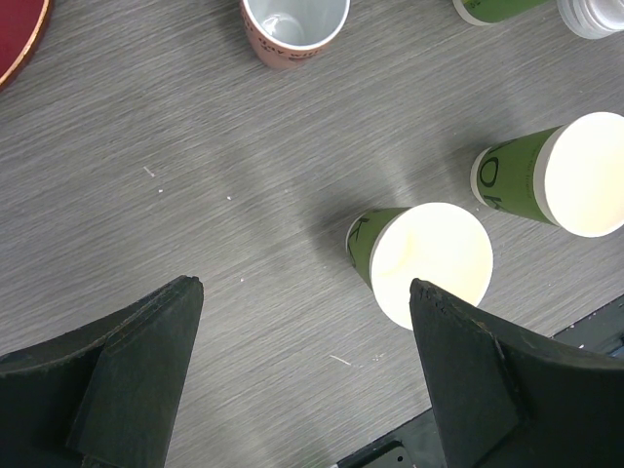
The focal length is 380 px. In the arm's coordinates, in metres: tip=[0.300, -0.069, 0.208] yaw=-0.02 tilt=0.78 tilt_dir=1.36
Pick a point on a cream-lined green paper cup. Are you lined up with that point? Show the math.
Cream-lined green paper cup: at (558, 175)
Spot straight below the gripper: (265, 231)
Offset right in the image ~ 0.195 m
Offset up in the image ~ 0.047 m
Image right, in the arm's axes = (cos(yaw), sin(yaw)) = (cos(-0.02), sin(-0.02)) = (1.000, -0.020)
Image up, in the arm's axes = (-sin(yaw), cos(yaw)) = (0.020, 1.000)
Move = offset right * image right + offset up * image up = 0.195 * (1.000, -0.020) + 0.047 * (0.020, 1.000) = (0.196, 0.043) m
Goal = tip + move = (0.300, -0.069) + (0.196, 0.043) = (0.496, -0.026) m
Distance to move = sqrt(0.196**2 + 0.043**2) = 0.201 m
Lined up (within 0.02 m)? 0.201 >= 0.02, so no
